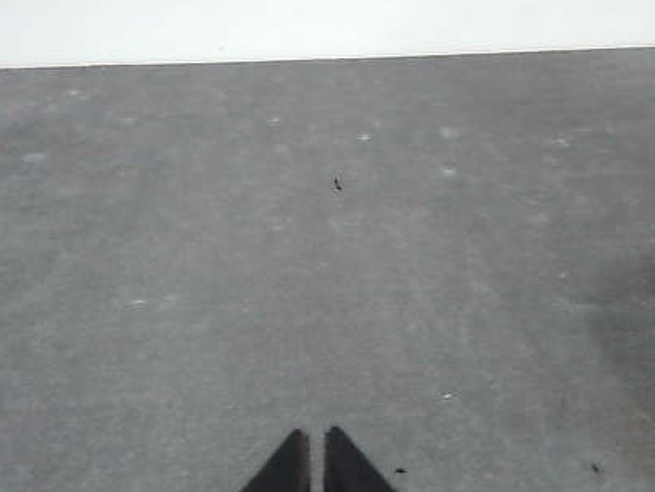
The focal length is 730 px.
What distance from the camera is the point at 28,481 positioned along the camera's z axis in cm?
26.7

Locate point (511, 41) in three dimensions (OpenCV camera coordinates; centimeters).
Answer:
(17.8, -19.8, 72.4)

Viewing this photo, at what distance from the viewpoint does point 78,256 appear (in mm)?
403

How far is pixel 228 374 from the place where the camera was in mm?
318

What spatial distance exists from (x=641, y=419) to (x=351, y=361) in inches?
4.74

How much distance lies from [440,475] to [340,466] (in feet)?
0.58

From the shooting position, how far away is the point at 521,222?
1.435 ft

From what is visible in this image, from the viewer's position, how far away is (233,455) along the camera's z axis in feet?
0.91

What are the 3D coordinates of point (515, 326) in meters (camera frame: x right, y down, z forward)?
(0.089, 0.038, 0.349)

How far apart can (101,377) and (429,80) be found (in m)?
0.45

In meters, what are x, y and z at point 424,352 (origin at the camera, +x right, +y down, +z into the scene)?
(0.044, 0.048, 0.332)

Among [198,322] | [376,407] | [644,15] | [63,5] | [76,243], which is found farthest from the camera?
[644,15]

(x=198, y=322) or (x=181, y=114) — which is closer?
(x=198, y=322)

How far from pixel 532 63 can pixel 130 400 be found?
0.54m

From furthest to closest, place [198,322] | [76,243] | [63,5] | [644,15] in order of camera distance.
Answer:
[644,15] > [63,5] > [76,243] > [198,322]

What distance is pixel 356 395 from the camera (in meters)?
0.31

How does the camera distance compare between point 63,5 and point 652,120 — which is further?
point 63,5

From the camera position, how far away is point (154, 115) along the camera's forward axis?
59.0 centimetres

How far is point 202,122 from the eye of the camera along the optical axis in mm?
576

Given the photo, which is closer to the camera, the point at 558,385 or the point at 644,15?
the point at 558,385

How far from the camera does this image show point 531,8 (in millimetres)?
710

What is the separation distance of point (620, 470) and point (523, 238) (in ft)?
0.57

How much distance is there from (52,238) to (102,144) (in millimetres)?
137
